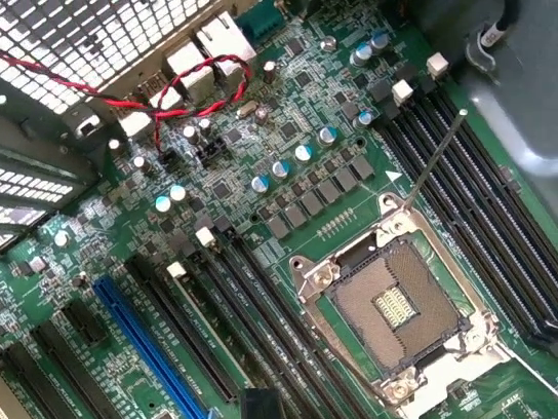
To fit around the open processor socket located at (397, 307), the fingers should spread 7.8 cm.
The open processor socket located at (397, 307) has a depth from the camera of 20.9 cm.
